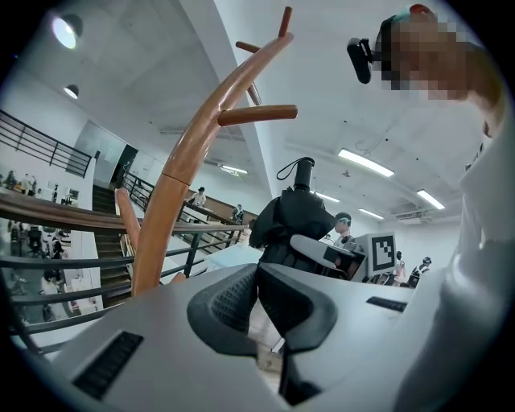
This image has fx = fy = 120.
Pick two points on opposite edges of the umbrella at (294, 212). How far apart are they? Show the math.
Real size: about 12.4 cm
Edges: (267, 205), (336, 224)
Size in the image = sqrt((336 - 267)^2 + (224 - 205)^2) = 72 px
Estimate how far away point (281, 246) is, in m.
0.185
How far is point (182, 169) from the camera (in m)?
0.108
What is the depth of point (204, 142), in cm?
11.8
